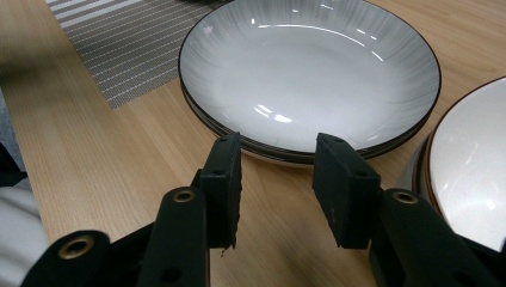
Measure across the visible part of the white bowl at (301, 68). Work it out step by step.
Real size ≈ 16.3 cm
Opposite edges: (181, 81), (439, 81)
Apparent size = 439 − 181 = 258 px
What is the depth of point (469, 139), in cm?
9.9
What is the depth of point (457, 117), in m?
0.099
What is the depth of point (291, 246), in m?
0.145
